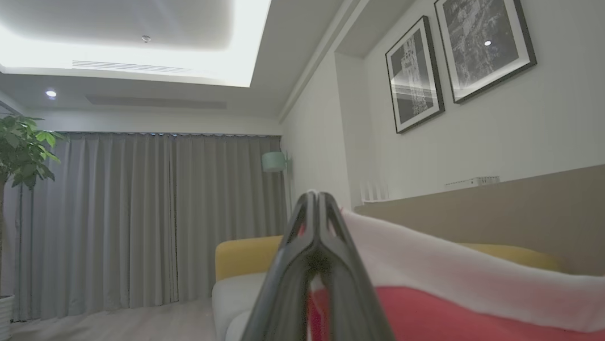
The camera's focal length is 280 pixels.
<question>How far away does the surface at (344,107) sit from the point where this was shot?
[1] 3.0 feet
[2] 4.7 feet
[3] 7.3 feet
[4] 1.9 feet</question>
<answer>[3] 7.3 feet</answer>
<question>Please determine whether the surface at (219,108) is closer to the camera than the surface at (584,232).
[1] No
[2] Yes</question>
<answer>[1] No</answer>
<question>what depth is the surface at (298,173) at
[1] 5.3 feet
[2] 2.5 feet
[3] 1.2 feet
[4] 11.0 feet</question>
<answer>[4] 11.0 feet</answer>
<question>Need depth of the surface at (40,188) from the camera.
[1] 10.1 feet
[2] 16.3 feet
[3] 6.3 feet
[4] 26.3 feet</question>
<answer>[1] 10.1 feet</answer>
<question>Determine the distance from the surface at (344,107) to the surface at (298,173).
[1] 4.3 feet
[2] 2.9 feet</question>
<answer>[1] 4.3 feet</answer>
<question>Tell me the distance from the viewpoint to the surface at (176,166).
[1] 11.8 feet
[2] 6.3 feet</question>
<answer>[1] 11.8 feet</answer>
